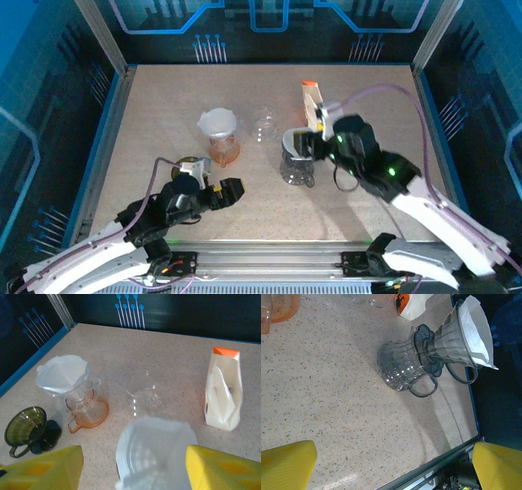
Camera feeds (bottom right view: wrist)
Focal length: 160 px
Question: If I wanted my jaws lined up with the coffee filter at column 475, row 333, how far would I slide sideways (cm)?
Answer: right 9.8 cm

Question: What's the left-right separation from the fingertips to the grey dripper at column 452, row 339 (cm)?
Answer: right 7.8 cm

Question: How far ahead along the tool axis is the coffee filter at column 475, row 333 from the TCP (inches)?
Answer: roughly 5.4 in

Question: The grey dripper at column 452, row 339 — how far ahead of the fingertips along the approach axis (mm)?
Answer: roughly 157 mm

